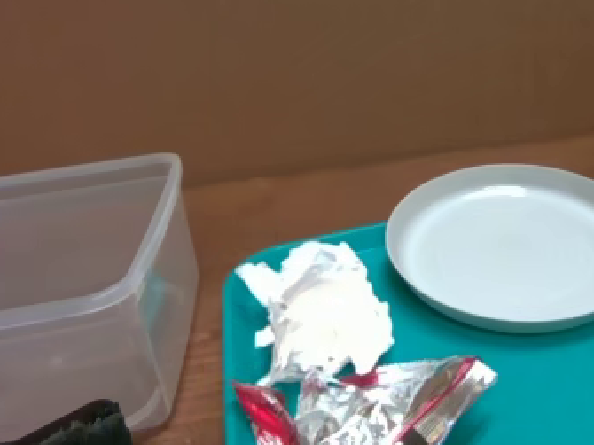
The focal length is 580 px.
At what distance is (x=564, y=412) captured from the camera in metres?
0.28

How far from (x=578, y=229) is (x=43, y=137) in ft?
1.71

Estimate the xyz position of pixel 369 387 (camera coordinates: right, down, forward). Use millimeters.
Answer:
(39, 88, 305)

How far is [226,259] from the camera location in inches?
19.51

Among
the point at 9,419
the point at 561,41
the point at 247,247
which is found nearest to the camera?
the point at 9,419

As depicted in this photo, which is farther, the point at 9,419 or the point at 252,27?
the point at 252,27

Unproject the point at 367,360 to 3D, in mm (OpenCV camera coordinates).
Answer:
(40, 77, 320)

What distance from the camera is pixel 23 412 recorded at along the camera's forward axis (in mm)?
318

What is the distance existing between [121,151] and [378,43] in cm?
28.6

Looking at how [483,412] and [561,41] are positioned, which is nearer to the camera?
[483,412]

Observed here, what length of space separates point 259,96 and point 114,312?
358mm

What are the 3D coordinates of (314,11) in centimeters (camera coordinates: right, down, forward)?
(1.9, -20.2, 55.8)

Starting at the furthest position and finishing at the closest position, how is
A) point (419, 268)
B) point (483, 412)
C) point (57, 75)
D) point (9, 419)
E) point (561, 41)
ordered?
point (57, 75) > point (561, 41) > point (419, 268) > point (9, 419) > point (483, 412)

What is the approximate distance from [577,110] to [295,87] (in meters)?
0.30

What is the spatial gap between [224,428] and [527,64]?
0.46 meters

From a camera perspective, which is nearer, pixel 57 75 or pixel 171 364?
pixel 171 364

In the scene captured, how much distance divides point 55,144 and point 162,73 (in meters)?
0.14

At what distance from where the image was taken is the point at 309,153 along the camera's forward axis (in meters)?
0.62

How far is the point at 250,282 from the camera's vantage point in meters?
0.39

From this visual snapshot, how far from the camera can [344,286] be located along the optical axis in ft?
1.15

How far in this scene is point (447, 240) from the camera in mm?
435

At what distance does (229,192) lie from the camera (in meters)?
0.61

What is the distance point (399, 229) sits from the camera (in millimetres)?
433
